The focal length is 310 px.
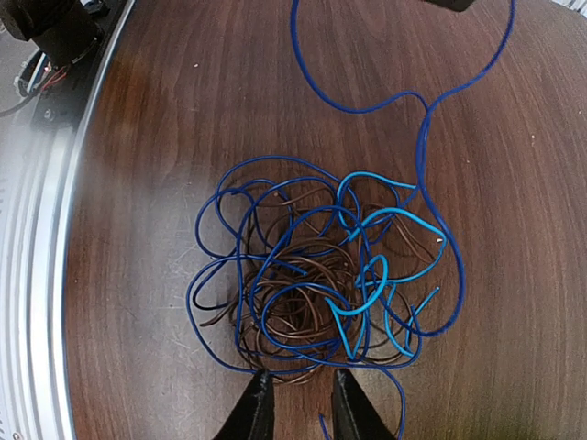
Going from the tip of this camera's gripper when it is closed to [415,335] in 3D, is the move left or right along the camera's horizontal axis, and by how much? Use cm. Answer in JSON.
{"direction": "right", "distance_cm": 7.7}

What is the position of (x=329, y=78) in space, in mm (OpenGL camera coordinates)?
(26, 115, -239)

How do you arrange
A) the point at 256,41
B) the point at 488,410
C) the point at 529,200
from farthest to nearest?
the point at 256,41
the point at 529,200
the point at 488,410

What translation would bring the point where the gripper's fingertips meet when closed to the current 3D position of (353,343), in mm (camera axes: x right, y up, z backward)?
(34, -26, -95)

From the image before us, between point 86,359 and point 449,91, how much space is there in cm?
37.3

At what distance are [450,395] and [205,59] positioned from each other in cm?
33.6

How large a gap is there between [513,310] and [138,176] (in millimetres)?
306

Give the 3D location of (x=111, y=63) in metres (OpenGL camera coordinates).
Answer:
(-0.190, 0.157, -0.250)

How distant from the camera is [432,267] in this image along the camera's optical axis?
198 millimetres

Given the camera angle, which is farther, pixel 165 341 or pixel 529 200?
pixel 529 200

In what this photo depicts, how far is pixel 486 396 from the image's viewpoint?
0.175m

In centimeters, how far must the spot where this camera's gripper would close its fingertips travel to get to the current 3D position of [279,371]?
10.2

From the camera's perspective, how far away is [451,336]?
0.188 m

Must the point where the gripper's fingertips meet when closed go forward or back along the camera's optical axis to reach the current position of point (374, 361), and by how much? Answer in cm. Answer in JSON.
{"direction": "forward", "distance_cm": 9.3}

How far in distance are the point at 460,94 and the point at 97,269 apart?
0.334 metres

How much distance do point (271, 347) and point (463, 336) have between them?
0.440 feet

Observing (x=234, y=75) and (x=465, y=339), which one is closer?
(x=465, y=339)

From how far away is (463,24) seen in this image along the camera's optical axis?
263 mm

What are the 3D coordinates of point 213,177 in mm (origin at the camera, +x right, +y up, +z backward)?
(-61, 29, -217)

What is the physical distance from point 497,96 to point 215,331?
311 mm

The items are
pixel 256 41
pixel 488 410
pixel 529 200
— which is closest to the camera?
pixel 488 410

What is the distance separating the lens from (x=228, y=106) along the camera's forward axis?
23.2cm

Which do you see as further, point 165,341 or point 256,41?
point 256,41

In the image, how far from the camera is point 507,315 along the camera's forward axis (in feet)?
0.622

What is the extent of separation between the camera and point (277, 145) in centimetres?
22.3

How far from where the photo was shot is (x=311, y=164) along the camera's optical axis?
0.217 meters

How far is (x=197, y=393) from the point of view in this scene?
0.180 m
